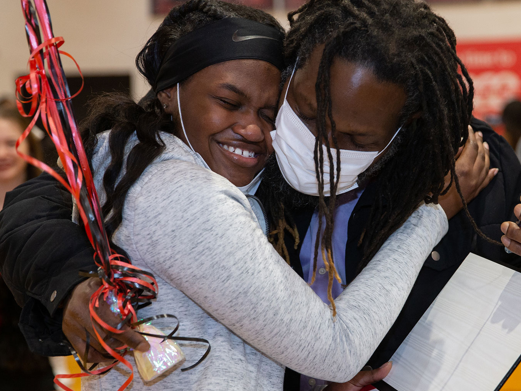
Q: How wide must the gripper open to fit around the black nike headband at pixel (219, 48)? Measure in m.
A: 0.06 m.
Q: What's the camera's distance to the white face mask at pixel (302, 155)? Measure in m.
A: 1.28 m.
